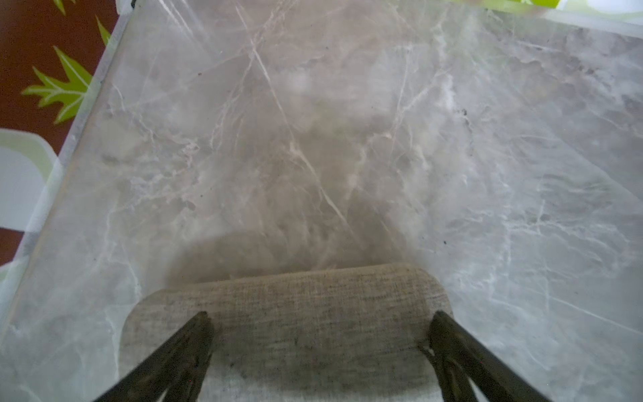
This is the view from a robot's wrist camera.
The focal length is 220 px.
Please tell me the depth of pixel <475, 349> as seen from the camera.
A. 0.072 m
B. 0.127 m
A. 0.072 m
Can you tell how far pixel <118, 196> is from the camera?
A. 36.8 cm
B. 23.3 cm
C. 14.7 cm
C. 14.7 cm
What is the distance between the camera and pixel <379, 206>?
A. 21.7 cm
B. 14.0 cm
B. 14.0 cm
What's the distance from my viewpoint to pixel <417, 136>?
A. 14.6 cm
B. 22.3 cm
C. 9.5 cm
A. 14.6 cm
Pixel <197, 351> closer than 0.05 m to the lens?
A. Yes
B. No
B. No
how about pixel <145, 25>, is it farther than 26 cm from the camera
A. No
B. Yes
A. No
